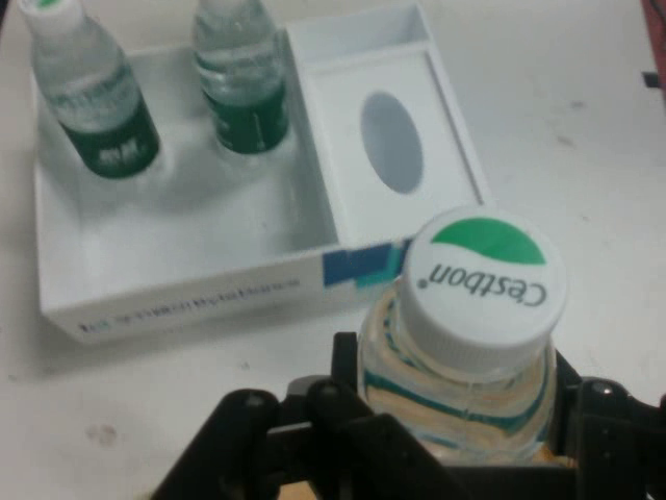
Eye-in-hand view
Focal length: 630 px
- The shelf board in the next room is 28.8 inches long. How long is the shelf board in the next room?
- The shelf board in the next room is 28.8 inches long.
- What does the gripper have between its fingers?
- a clear bottle with a white lid
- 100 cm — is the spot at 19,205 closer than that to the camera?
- yes
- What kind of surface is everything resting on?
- Things are resting on a white surface with a few marks and smudges.
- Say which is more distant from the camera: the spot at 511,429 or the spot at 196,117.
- the spot at 196,117
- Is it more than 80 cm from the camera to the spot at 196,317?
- no
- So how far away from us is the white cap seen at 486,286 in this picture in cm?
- about 12.9 cm
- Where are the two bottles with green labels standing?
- inside the white box
